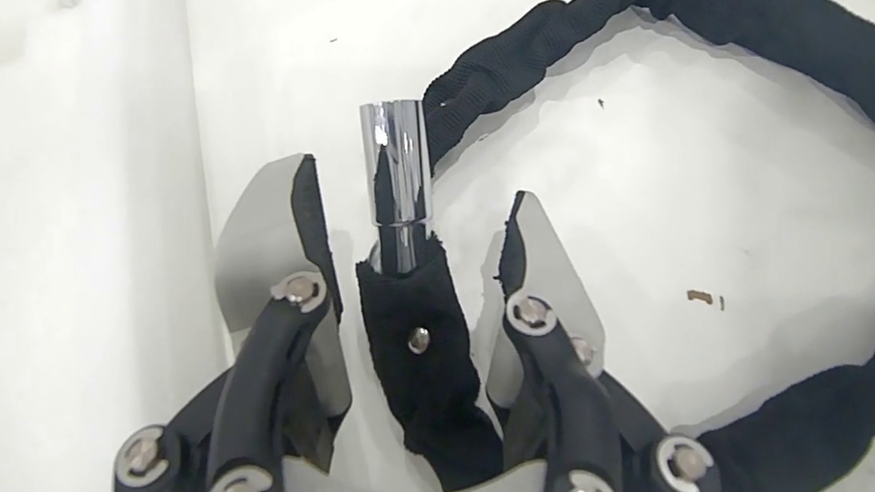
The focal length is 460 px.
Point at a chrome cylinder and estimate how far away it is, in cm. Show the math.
Location: (394, 172)
Edge pixels: (393, 100), (405, 273)
Size in pixels = sqrt((405 - 393)^2 + (273 - 100)^2) = 173 px
True size ≈ 4.6 cm
Distance from the camera = focal length * true size / size in pixels = 460 * 4.6 / 173 = 12.2 cm
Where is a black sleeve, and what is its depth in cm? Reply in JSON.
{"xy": [422, 357], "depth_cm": 11.8}
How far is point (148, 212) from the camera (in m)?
0.141
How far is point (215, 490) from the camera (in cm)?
6.1
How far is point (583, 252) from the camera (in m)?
0.155
